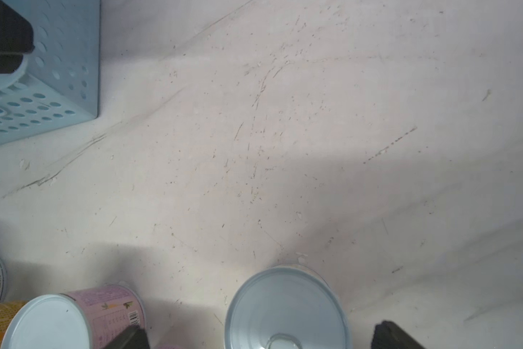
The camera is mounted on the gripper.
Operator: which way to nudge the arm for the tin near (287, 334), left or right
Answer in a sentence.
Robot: The tin near (287, 334) lies to the gripper's right.
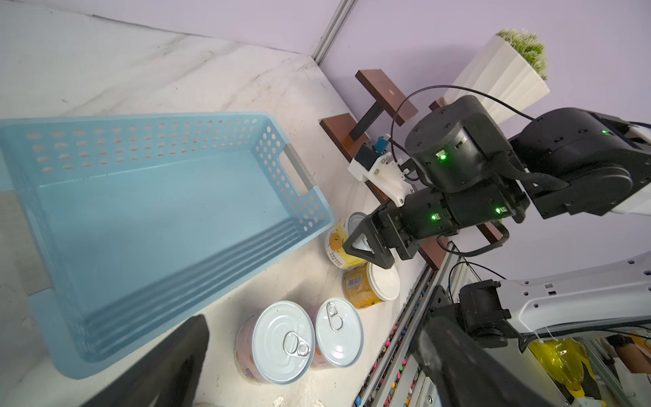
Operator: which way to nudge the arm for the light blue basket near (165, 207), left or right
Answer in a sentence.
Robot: The light blue basket near (165, 207) lies to the gripper's left.
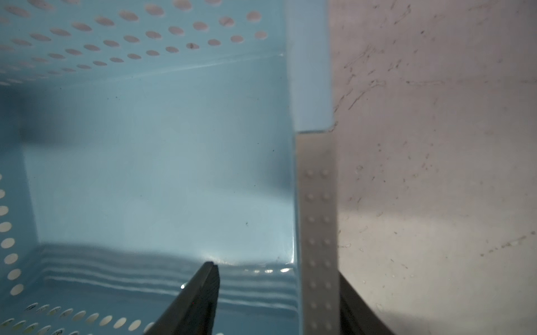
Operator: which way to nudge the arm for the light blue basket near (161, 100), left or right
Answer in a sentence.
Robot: The light blue basket near (161, 100) lies to the gripper's left.
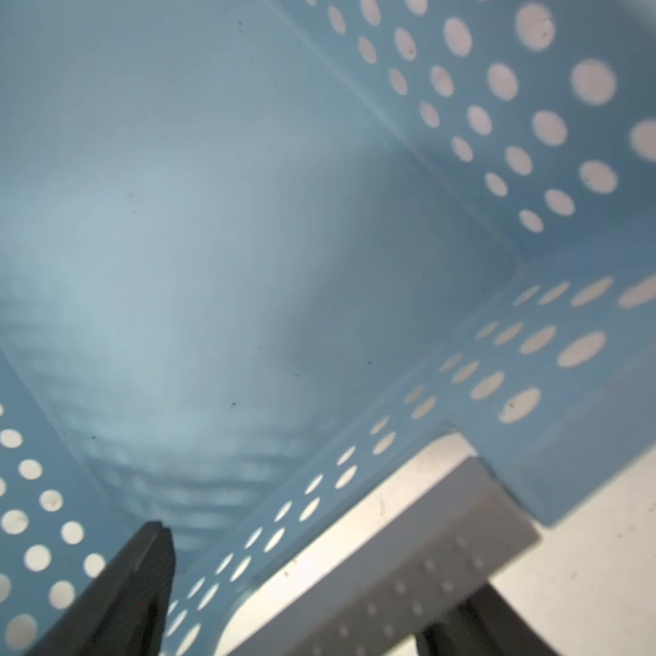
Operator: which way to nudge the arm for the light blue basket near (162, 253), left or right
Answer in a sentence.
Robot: The light blue basket near (162, 253) lies to the gripper's left.
